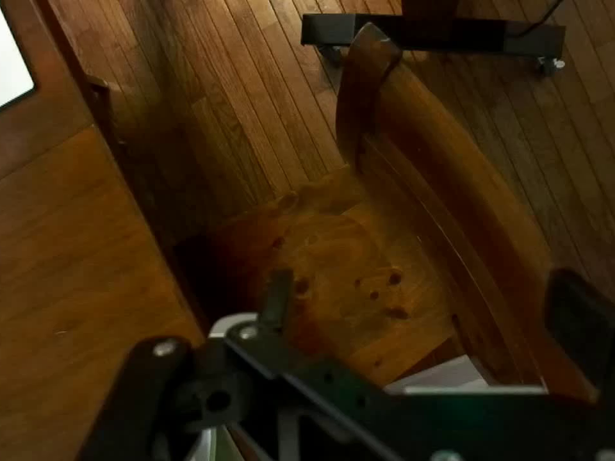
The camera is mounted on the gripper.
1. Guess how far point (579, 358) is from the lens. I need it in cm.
About 13.5 cm
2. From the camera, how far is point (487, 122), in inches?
About 49.7 in
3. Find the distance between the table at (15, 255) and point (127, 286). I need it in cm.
About 17.6 cm
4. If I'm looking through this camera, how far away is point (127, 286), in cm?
About 65.0 cm
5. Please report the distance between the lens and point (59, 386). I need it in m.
About 0.697 m
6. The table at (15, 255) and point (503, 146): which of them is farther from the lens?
Point (503, 146)
